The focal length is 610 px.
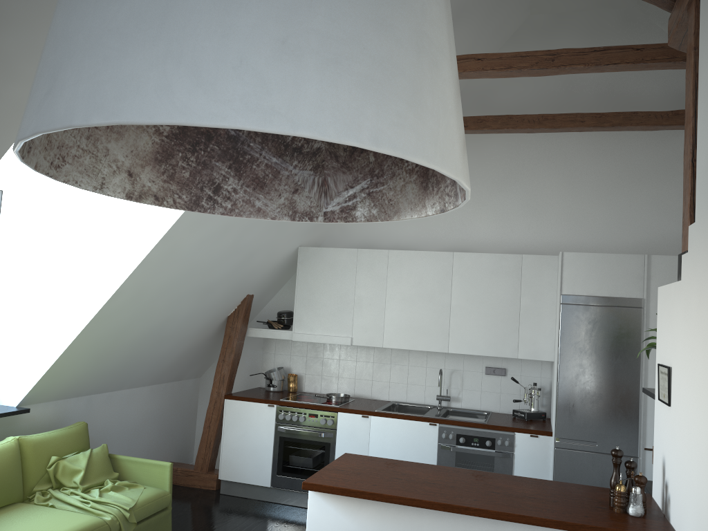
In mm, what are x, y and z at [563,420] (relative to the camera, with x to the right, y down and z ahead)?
(1657, 1221, 4843)

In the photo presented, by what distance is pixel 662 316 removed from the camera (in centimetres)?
312

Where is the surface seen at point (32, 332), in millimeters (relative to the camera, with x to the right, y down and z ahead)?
(-2253, 467, 4293)

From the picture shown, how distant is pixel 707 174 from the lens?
2380 millimetres

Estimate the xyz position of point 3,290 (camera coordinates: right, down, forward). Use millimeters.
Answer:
(-2498, 180, 4373)

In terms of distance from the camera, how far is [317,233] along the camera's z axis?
6.06 metres

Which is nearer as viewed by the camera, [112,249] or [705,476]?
[705,476]

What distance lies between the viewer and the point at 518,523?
2.76 m

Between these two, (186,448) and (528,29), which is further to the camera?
(186,448)

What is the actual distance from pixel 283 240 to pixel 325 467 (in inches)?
105

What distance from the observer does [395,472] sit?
331cm

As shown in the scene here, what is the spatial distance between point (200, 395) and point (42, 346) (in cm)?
255

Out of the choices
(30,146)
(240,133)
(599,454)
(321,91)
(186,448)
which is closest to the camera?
(321,91)

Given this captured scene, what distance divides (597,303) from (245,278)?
300 cm

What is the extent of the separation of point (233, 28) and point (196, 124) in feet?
0.40

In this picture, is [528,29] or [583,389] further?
[528,29]

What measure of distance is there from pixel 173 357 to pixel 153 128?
477 centimetres

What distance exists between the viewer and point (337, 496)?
3007 mm

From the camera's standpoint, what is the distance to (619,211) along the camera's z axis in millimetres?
5600

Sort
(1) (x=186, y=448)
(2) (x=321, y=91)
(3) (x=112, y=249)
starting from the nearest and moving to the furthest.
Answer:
1. (2) (x=321, y=91)
2. (3) (x=112, y=249)
3. (1) (x=186, y=448)

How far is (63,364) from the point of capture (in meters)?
4.33

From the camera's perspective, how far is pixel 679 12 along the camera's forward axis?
3061mm

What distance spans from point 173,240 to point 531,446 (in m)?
3.20
